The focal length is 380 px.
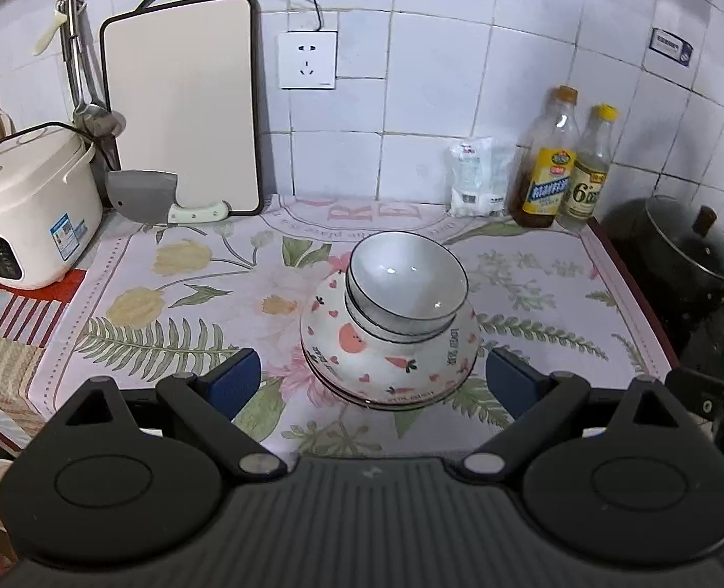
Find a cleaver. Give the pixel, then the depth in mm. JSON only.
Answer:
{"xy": [160, 198], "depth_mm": 582}

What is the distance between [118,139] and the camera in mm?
523

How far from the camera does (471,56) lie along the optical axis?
482mm

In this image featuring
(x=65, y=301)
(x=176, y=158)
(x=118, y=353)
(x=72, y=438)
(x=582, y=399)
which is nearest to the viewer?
(x=72, y=438)

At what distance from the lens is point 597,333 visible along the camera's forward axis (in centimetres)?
48.0

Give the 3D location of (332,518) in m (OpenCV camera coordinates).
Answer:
(-0.005, 0.034, 0.051)

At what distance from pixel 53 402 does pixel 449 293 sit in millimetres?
502

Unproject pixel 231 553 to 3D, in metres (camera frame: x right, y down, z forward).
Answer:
(-0.018, 0.036, 0.042)

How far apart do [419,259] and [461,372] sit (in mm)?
127

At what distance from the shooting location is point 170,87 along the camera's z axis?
1.566 ft

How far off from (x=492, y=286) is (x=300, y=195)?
0.368 m

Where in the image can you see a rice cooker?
[26,209]

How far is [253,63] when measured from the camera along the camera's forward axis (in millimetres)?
468

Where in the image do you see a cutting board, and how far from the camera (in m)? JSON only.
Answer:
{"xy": [180, 101], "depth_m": 0.494}

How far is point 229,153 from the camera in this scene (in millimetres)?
553

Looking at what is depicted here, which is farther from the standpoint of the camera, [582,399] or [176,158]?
[176,158]

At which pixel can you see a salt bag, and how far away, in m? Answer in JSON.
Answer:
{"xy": [473, 178], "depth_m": 0.594}

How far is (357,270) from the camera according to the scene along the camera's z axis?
1.210ft

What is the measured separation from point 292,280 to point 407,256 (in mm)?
190

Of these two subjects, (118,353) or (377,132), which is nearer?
(118,353)

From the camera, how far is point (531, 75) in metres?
0.496
